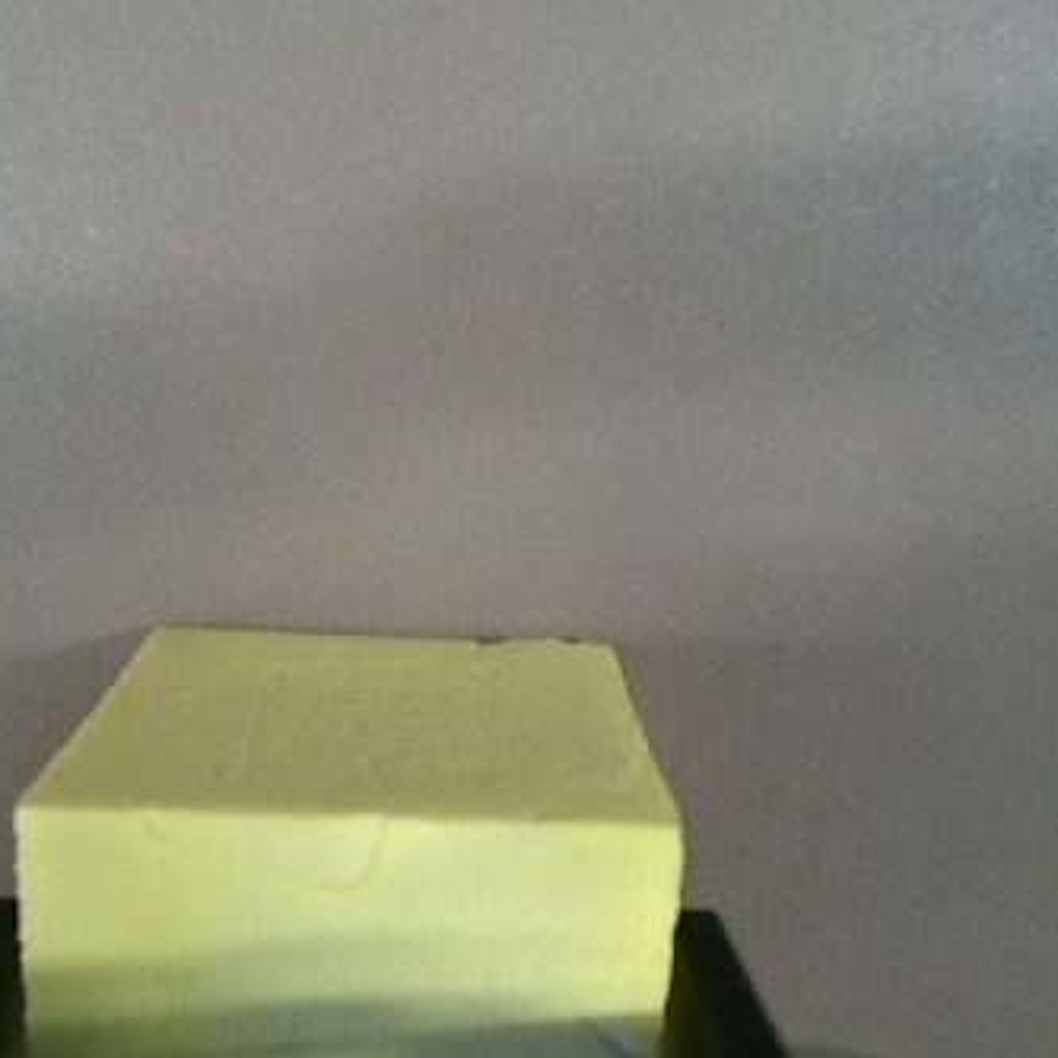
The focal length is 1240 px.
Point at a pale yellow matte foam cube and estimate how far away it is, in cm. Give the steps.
Position in the image: (351, 881)
Edges: (23, 949), (668, 949)
Size in the image = 668 − 23 = 645 px
Physical size ≈ 6.3 cm
Depth = focal length × physical size ÷ size in the image = 1240 × 6.3 ÷ 645 = 12.1 cm
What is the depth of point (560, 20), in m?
0.156
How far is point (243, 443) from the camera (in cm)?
16.8
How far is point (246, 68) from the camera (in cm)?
15.8
